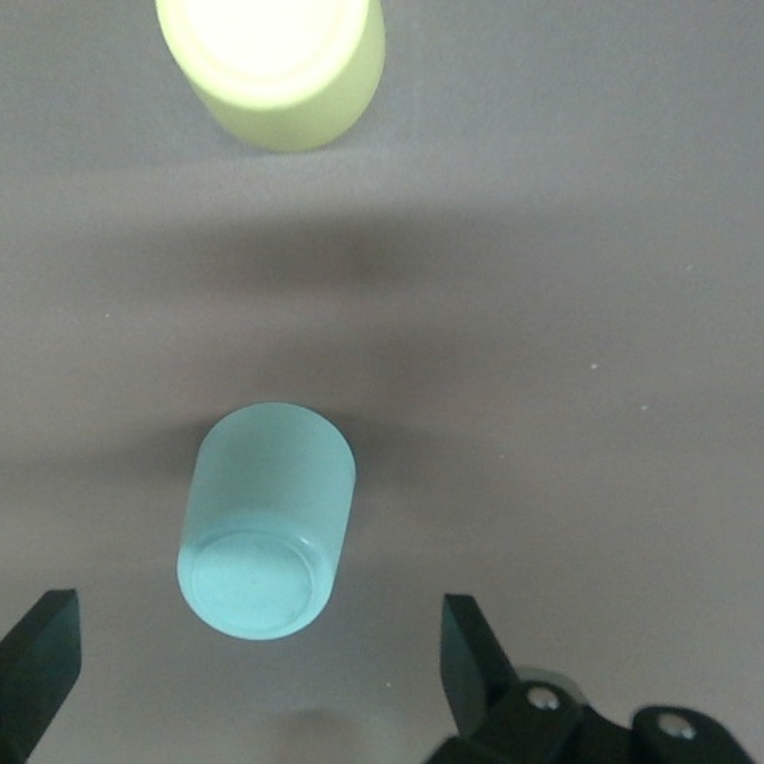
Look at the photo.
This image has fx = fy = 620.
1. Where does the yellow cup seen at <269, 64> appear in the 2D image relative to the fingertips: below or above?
The yellow cup seen at <269, 64> appears above the fingertips in the 2D image.
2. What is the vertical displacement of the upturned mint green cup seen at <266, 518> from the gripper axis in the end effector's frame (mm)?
Up 8 millimeters.
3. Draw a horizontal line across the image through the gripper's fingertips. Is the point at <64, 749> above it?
No.
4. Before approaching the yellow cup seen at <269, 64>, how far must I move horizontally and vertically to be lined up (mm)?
Right 1 millimeter, up 145 millimeters.
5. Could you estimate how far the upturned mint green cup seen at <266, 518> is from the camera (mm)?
214 millimeters.
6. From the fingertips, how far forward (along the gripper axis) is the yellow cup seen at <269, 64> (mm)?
18 millimeters.
